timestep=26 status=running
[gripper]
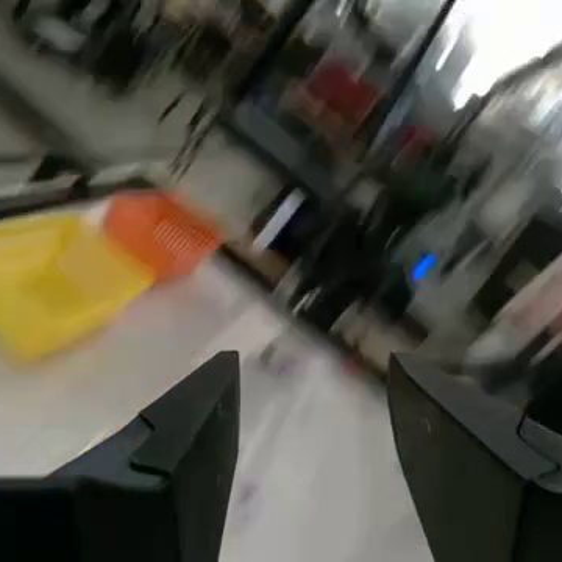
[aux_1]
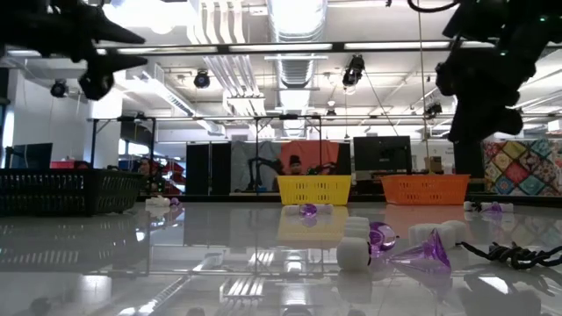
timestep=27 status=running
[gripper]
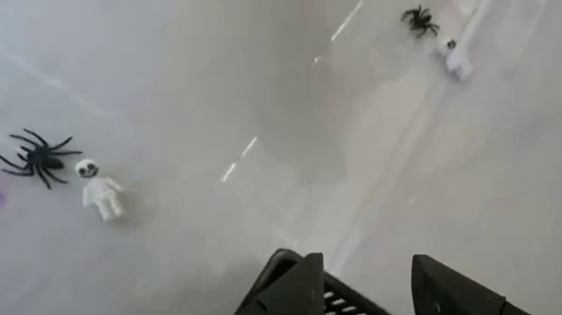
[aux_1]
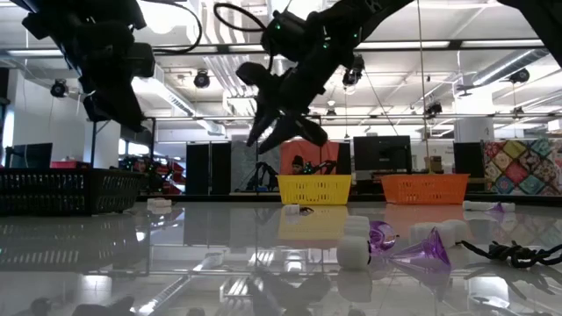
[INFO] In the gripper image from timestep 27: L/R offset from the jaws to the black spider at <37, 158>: left by 168 millimeters
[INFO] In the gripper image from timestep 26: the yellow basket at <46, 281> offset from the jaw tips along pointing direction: 363 millimeters
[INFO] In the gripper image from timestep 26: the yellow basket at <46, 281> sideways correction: left by 229 millimeters
